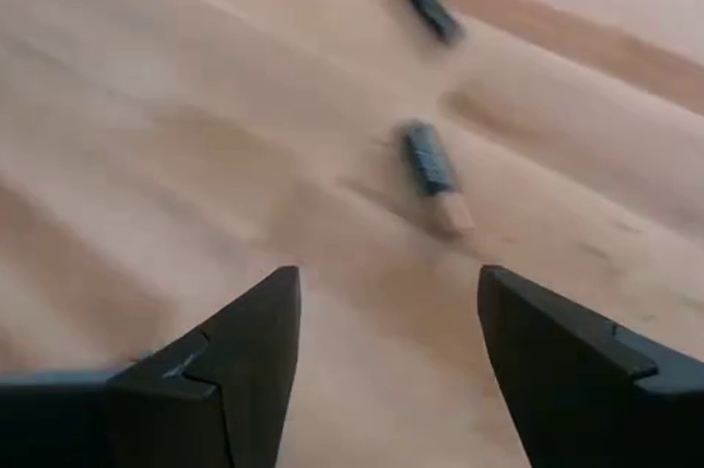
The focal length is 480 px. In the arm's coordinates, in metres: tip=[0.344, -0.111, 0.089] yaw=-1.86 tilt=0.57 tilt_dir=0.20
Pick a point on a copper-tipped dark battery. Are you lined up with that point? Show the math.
Copper-tipped dark battery: at (424, 152)
Going straight down, the gripper lands at: (442, 277)
Offset right in the image: about -0.004 m
Offset up in the image: about 0.051 m
Image right, in the arm's axes = (cos(yaw), sin(yaw)) = (cos(-1.86), sin(-1.86)) = (-0.285, -0.958)
Image up, in the arm's axes = (-sin(yaw), cos(yaw)) = (0.958, -0.285)
Move = offset right * image right + offset up * image up = -0.004 * (-0.285, -0.958) + 0.051 * (0.958, -0.285) = (0.050, -0.011) m
Target = tip + move = (0.344, -0.111) + (0.050, -0.011) = (0.394, -0.122) m
Distance to move = sqrt(0.050^2 + (-0.011)^2) = 0.051 m
Lined up (within 0.02 m)? 0.051 >= 0.02, so no
